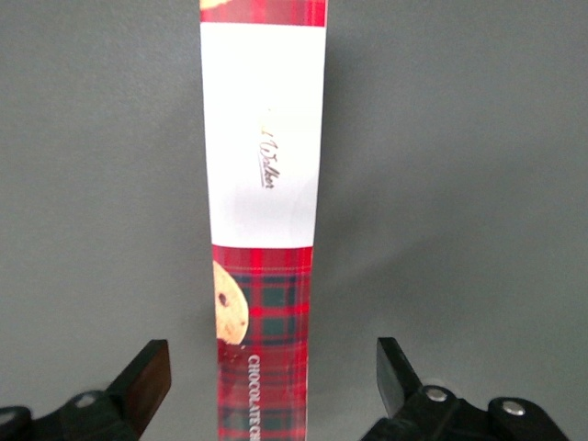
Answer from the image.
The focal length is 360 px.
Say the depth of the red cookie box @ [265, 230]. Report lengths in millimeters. roughly 133 millimeters
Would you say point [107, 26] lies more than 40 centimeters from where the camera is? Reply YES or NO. NO
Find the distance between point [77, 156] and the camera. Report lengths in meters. roughly 0.21 meters
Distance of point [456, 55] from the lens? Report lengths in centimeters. roughly 19 centimeters
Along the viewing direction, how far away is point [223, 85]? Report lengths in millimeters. roughly 119 millimeters
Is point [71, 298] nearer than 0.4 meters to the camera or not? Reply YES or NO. YES
